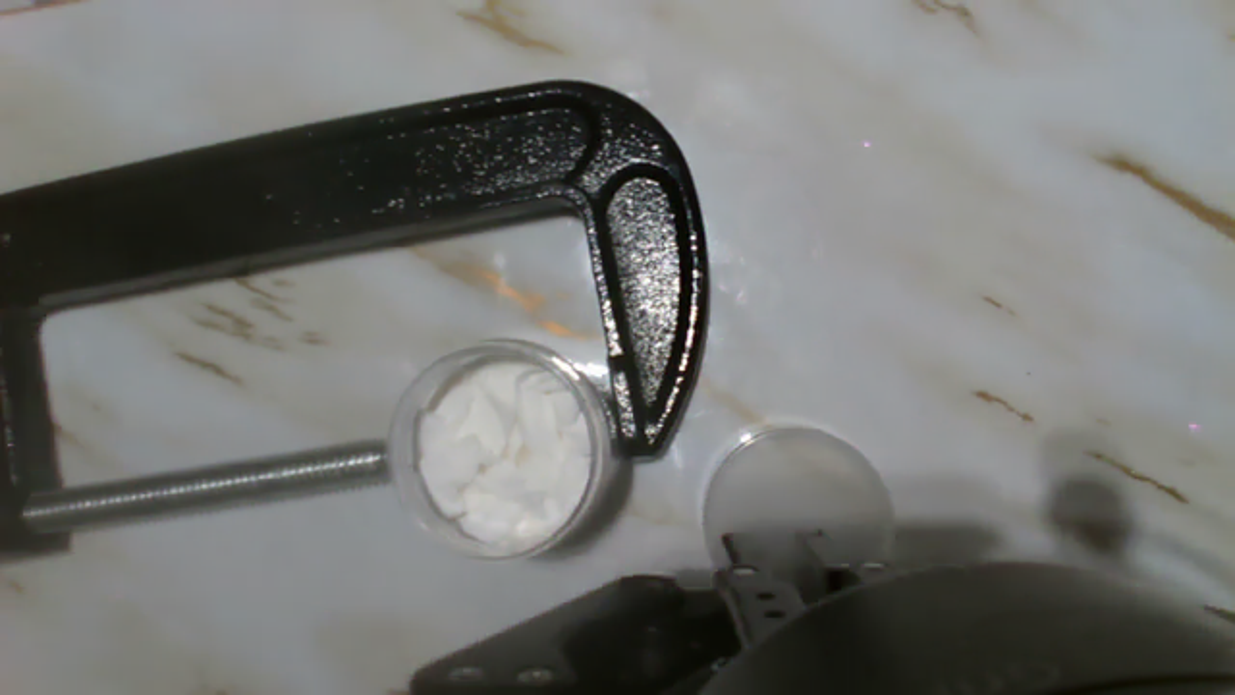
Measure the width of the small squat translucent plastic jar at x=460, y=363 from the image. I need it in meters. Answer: Probably around 0.066 meters.
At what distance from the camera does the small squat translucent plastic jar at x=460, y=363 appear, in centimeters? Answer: 27.1 centimeters, roughly.
